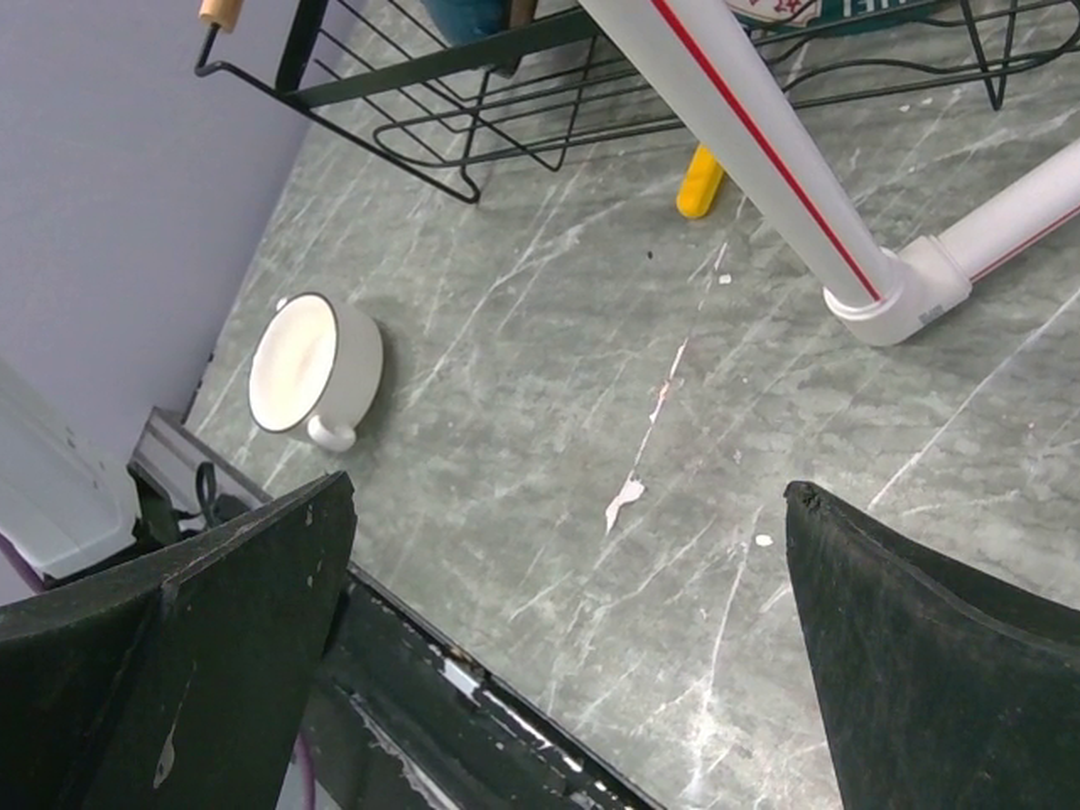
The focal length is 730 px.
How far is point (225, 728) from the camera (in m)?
0.100
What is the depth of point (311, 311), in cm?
53.8
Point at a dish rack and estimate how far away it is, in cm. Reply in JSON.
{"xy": [527, 93], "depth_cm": 53.7}
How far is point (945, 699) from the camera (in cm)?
8.0
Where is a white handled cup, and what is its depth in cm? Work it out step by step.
Pixel: (318, 361)
Edge pixels: (293, 437), (340, 303)
Size in the image = √((340 − 293)² + (437 − 303)²) = 142 px
Physical size ≈ 9.9 cm
Depth = focal length × physical size ÷ size in the image = 730 × 9.9 ÷ 142 = 50.9 cm
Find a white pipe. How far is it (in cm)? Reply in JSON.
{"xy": [680, 37], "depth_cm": 16.3}
